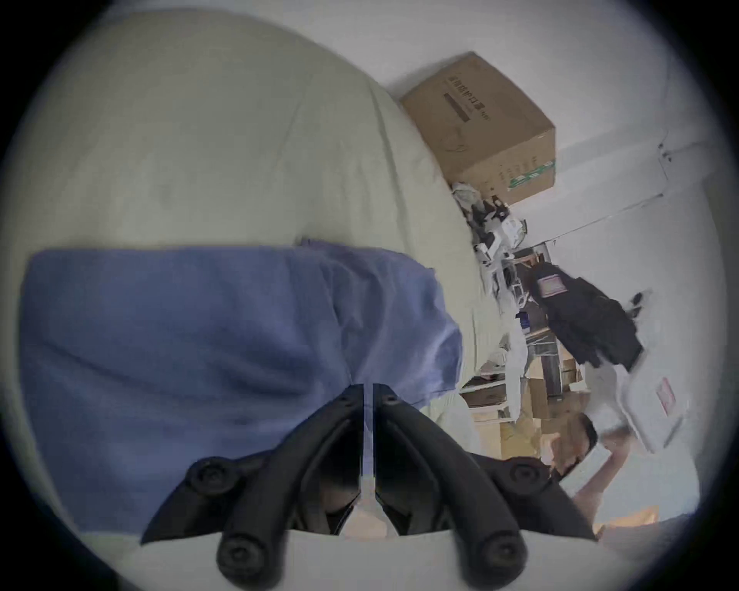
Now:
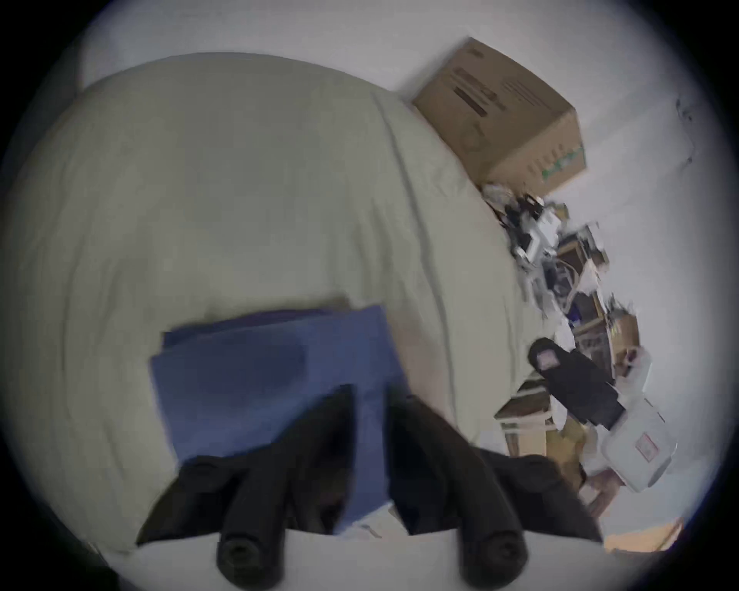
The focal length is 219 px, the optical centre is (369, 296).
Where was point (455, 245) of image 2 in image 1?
[427, 221]
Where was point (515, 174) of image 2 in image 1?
[486, 179]
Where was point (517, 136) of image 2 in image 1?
[495, 143]
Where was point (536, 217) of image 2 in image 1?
[501, 218]
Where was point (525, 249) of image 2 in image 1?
[488, 246]
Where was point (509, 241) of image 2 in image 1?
[473, 237]
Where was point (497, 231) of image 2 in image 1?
[463, 225]
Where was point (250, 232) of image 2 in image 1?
[242, 149]
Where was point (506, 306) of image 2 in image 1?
[469, 290]
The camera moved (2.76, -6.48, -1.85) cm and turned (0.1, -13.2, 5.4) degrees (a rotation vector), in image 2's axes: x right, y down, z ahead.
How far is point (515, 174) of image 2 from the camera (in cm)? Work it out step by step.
Match in image 1: (486, 179)
Lens distortion: too large to triangulate
Depth ≈ 61.8 cm
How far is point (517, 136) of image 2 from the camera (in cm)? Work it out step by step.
Match in image 1: (495, 143)
Lens distortion: too large to triangulate
Depth ≈ 48.2 cm
